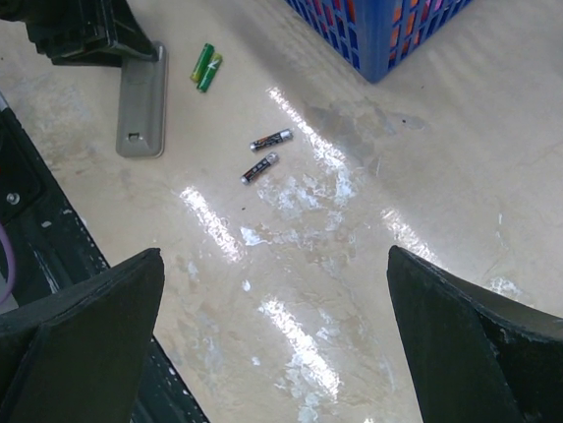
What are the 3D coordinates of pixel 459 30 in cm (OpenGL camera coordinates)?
(17.1, 17.4, -36.7)

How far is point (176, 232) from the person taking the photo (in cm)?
40.1

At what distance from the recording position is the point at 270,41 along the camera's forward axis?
40.9 cm

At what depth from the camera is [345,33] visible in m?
0.31

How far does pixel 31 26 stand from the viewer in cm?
34.0

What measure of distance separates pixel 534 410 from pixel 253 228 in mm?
325

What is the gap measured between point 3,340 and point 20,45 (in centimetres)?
56.5

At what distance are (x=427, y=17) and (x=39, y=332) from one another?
0.35 metres

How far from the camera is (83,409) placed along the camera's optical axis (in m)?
0.09

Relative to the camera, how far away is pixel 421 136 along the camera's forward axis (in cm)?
36.1

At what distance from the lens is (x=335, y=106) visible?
0.38 metres

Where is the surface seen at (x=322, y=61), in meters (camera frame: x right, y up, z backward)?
(0.042, 0.153, -0.393)

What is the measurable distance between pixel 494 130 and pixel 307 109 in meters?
0.17

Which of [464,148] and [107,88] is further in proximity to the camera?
[107,88]

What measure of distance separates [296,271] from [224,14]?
0.964 ft

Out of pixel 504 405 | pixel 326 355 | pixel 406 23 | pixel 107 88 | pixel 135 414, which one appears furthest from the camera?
pixel 107 88

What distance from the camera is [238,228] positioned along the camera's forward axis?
38.6cm

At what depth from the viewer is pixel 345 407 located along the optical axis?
0.34 m

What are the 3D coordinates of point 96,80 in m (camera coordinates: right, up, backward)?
(-0.219, 0.155, -0.451)

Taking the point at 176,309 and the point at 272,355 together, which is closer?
the point at 272,355

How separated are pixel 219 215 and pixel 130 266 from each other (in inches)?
10.87

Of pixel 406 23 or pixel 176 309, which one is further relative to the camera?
pixel 176 309

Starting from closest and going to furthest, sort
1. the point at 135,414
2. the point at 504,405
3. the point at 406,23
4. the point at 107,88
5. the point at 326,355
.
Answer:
the point at 504,405 → the point at 406,23 → the point at 326,355 → the point at 135,414 → the point at 107,88
